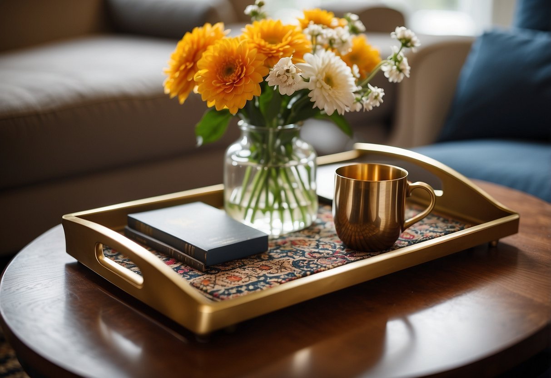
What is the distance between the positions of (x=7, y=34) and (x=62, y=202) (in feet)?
3.40

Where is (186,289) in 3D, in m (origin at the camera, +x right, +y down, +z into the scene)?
(-0.09, 0.10, 0.58)

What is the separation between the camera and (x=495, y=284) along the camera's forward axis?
0.70 m

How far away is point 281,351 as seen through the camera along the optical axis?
0.56m

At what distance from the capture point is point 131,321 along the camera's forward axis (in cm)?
62

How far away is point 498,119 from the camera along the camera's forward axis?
5.21 ft

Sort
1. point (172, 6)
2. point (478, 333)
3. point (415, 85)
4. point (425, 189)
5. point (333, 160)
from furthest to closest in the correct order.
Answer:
1. point (172, 6)
2. point (415, 85)
3. point (333, 160)
4. point (425, 189)
5. point (478, 333)

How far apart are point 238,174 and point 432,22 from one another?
2.95 meters

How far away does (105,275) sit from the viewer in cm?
70

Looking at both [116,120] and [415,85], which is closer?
[116,120]

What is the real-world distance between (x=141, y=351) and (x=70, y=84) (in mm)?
1098

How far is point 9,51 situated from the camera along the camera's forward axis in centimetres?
215

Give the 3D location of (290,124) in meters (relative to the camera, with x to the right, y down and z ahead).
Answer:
(0.02, -0.09, 0.85)

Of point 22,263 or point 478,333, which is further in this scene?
point 22,263

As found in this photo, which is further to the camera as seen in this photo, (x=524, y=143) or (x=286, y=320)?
(x=524, y=143)

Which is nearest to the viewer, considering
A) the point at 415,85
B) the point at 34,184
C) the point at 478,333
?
the point at 478,333

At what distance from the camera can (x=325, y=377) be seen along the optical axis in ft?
1.68

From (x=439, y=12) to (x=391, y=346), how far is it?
325 centimetres

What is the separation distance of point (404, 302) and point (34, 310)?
410 millimetres

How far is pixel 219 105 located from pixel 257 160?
146 mm

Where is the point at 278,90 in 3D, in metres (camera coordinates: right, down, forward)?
(0.00, -0.14, 0.80)

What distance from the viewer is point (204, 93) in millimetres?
737

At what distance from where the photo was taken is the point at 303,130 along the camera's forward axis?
2203 millimetres
